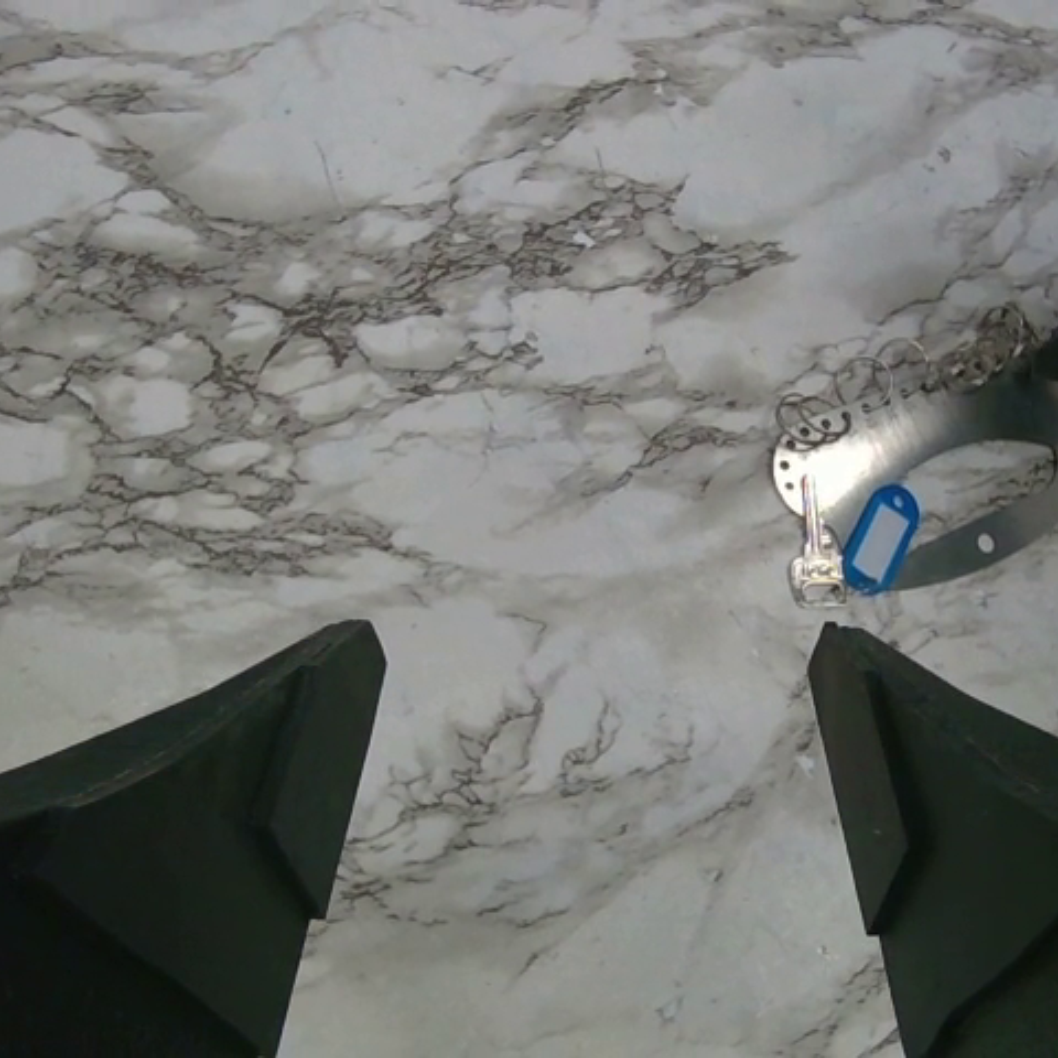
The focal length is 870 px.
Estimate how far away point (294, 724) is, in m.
0.11
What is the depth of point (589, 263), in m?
0.35
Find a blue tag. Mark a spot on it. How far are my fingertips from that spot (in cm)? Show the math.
Where the fingertips would meet: pixel (594, 649), depth: about 14.9 cm
Blue tag: pixel (880, 541), depth: about 34.3 cm
Forward = object depth - fingertip depth = 34.3 - 14.9 = 19.4 cm
Right of the fingertips: about 10.5 cm
Down from the fingertips: about -1.8 cm
Distance = sqrt(forward^2 + right^2 + down^2) = sqrt(19.4^2 + 10.5^2 + (-1.8)^2) = 22.1 cm
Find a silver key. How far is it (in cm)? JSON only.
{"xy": [807, 554], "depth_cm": 33.7}
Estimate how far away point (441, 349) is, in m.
0.33
